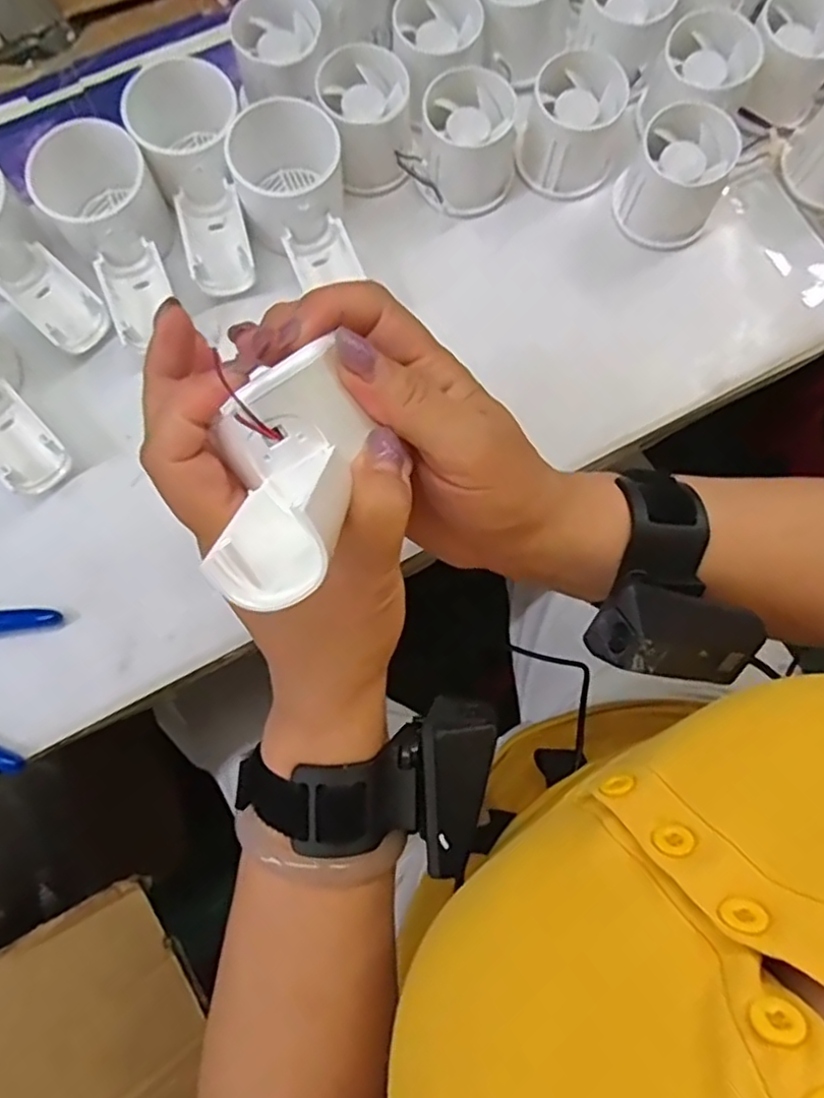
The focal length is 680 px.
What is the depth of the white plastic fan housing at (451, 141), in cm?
39.1
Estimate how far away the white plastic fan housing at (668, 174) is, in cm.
38.6
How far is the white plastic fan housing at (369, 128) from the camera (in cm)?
39.2
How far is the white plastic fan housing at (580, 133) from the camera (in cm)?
39.1
